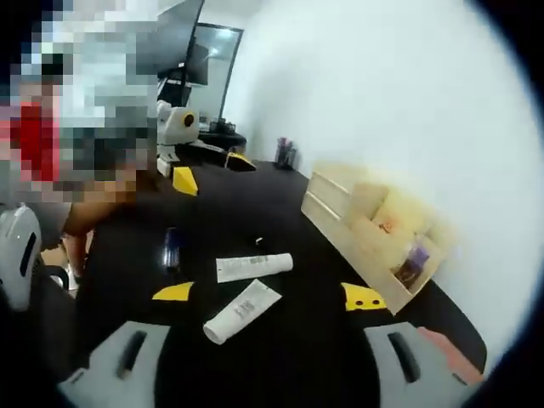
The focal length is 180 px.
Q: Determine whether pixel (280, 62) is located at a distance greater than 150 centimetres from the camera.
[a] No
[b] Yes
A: [a]
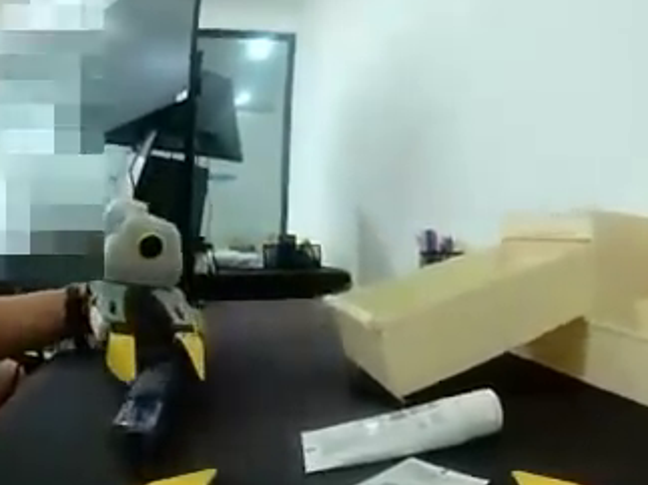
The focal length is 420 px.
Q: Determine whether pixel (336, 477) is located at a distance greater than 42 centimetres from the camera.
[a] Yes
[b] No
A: [b]
